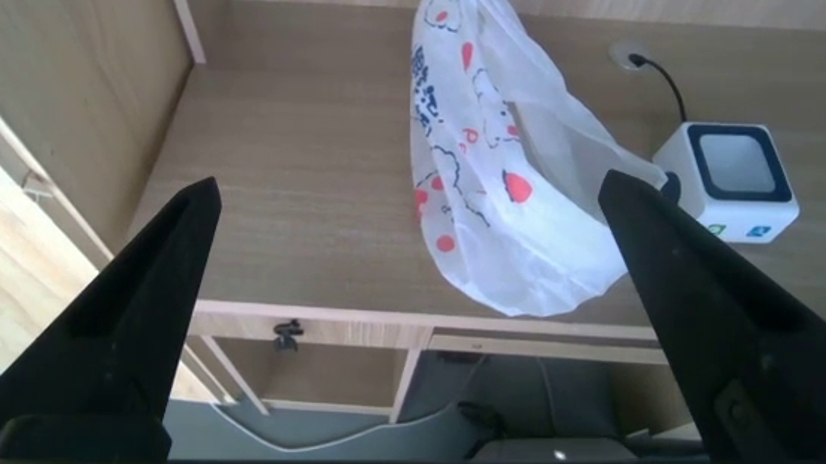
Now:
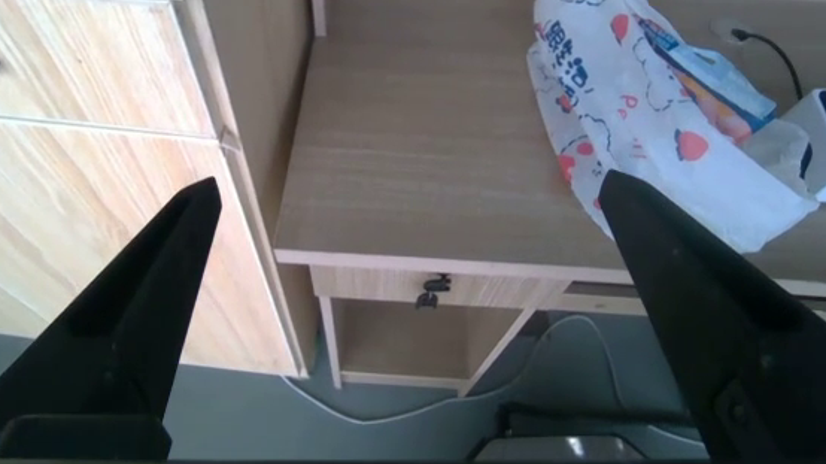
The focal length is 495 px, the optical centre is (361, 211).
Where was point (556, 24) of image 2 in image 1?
[420, 49]
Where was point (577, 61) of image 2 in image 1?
[430, 90]
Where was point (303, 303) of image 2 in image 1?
hidden
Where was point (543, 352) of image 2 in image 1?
[479, 377]
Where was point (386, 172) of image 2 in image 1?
[240, 209]
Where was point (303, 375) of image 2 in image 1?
[229, 401]
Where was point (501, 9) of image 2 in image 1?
[395, 33]
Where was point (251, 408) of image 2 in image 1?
[175, 435]
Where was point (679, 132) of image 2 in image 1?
[505, 172]
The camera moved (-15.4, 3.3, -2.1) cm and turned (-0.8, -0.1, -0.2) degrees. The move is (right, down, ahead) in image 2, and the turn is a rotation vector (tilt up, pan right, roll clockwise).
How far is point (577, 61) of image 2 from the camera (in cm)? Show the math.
In image 1: (430, 90)
Lens distortion: small
Corrected for the turn = (430, 90) rotated by (0.8, 0.1, 0.2) degrees = (432, 83)
Disparity in x = 432 - 577 = -145 px
Pixels from centre = 432 - 361 = 71 px
Depth = (focal length * move right - pixels from centre * move ahead) / disparity = (495 * (-15.4) - 71 * (-2.1)) / (-145) = (-7623 - (-149.1)) / (-145) = -7473.9 / (-145) = 51.5 cm
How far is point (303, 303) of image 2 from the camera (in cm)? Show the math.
In image 1: hidden, so can't triangulate
Depth by eye ~ 84.1 cm
